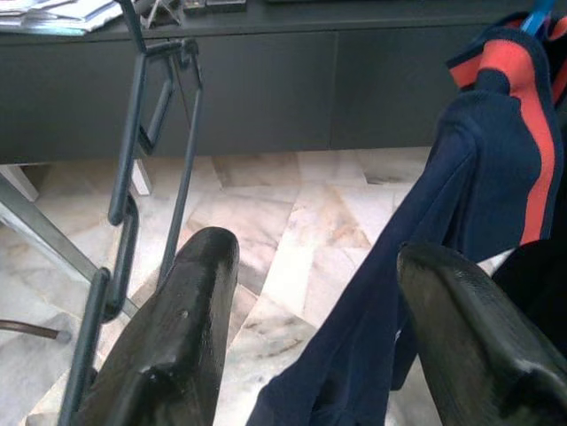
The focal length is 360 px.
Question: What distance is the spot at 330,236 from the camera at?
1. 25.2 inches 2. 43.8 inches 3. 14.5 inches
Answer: 2

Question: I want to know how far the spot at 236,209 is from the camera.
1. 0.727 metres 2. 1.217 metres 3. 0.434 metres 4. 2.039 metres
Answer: 2

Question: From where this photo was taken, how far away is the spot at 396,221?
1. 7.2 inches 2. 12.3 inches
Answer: 1

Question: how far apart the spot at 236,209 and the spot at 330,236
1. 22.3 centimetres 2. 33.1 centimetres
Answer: 2

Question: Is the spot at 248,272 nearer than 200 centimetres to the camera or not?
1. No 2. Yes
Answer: 2

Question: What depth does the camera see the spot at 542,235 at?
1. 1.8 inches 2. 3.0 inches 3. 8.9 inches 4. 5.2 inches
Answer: 3

